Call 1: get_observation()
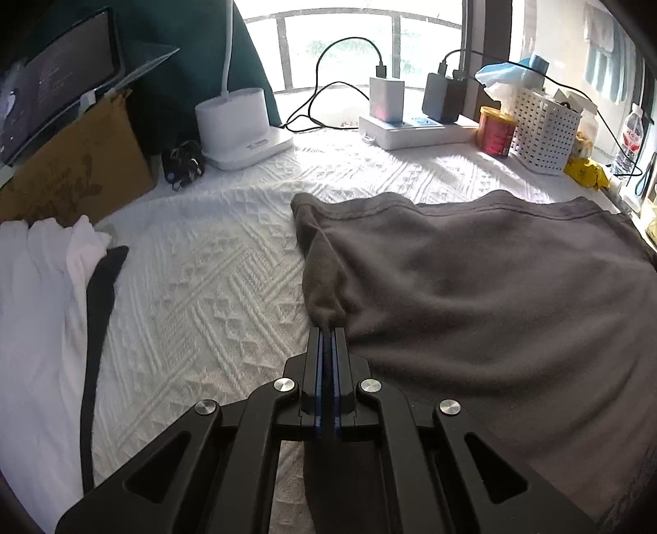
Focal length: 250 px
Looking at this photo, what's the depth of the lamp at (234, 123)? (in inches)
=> around 9.4 in
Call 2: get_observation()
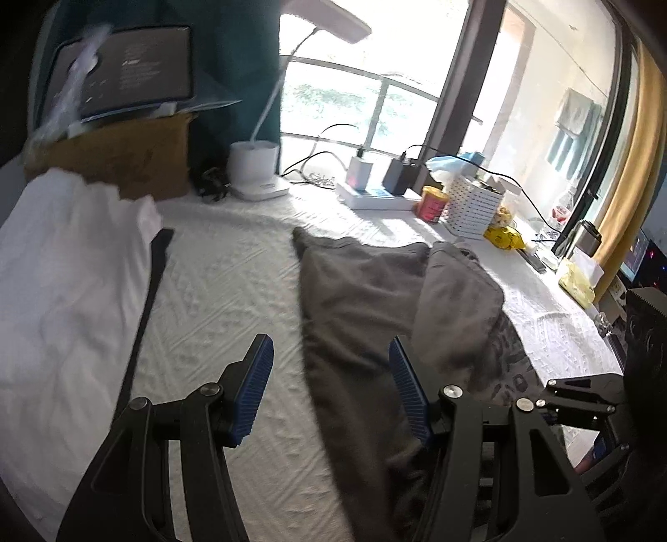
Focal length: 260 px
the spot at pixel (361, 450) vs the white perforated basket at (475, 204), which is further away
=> the white perforated basket at (475, 204)
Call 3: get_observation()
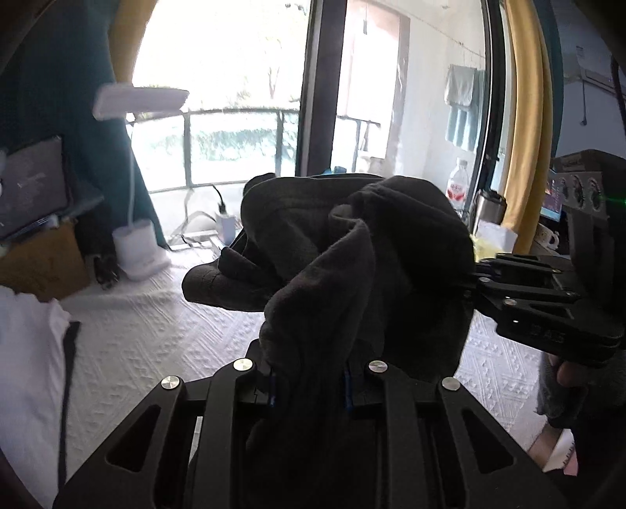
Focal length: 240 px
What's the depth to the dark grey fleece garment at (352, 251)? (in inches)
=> around 3.7 in
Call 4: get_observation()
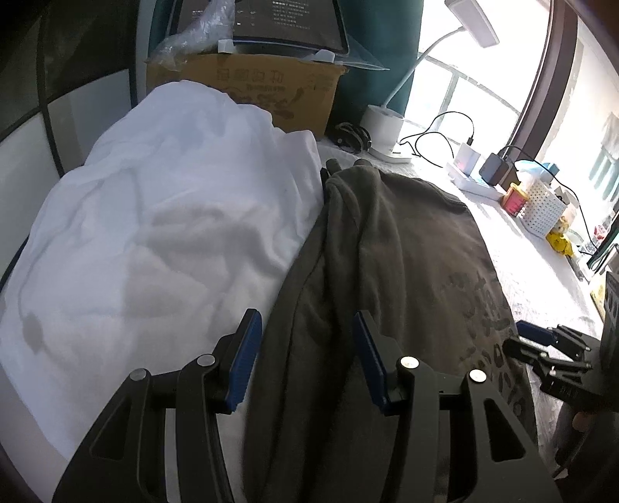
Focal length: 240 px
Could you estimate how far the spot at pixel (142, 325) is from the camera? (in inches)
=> around 4.0 in
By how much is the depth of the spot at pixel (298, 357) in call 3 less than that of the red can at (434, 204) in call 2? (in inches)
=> 14.7 in
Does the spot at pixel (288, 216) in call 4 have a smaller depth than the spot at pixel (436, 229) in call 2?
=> yes
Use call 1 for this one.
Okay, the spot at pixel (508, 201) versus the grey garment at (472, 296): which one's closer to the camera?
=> the grey garment at (472, 296)
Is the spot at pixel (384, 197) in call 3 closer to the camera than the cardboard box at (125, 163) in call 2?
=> yes
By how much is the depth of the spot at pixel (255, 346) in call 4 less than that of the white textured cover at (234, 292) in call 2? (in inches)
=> 5.1 in
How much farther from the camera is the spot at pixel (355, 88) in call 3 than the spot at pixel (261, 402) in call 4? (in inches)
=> 72.7 in
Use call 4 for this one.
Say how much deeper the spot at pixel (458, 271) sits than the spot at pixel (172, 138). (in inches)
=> around 2.0 in
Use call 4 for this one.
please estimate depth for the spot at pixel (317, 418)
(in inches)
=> around 4.0 in
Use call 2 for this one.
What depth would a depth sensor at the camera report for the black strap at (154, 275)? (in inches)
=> around 8.2 in
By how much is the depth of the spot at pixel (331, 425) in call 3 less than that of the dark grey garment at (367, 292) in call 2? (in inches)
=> 7.6 in
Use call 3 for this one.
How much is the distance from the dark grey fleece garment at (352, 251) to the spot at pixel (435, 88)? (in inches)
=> around 94.1 in
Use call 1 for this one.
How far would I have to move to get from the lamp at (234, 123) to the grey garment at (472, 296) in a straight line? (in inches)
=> around 11.2 in
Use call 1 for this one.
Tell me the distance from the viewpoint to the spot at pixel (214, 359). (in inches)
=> around 4.7 in
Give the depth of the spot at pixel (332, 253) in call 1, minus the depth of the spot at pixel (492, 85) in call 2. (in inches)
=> -51.0 in
